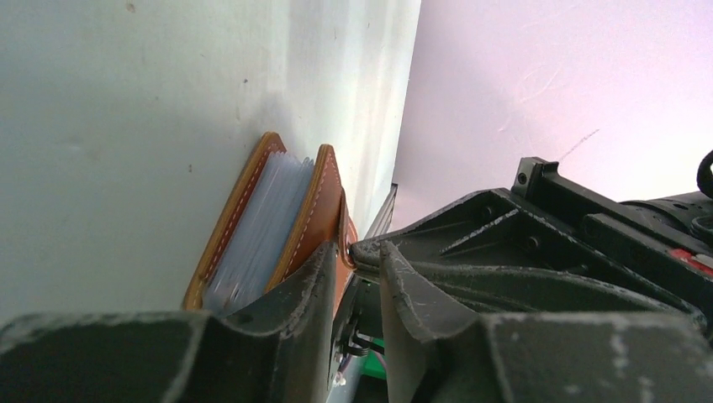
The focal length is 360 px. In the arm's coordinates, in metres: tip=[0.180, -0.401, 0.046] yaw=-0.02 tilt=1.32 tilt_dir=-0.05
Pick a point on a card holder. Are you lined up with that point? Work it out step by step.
Card holder: pixel (323, 222)
Spot straight below the gripper: (354, 245)
Error right in the picture: about -0.003 m
Error up in the picture: about 0.018 m
Picture right, in the arm's axes = (cos(yaw), sin(yaw)) = (cos(-0.02), sin(-0.02)) = (1.000, -0.020)
Picture up, in the arm's axes = (-sin(yaw), cos(yaw)) = (0.020, 1.000)
Move = error right * picture right + error up * picture up = -0.003 * (1.000, -0.020) + 0.018 * (0.020, 1.000) = (-0.003, 0.018) m
Target = tip + move = (0.180, -0.401) + (-0.003, 0.018) = (0.177, -0.383) m
Length of the move = sqrt((-0.003)^2 + 0.018^2) = 0.018 m
Lined up (within 0.02 m)? 0.018 < 0.02, so yes
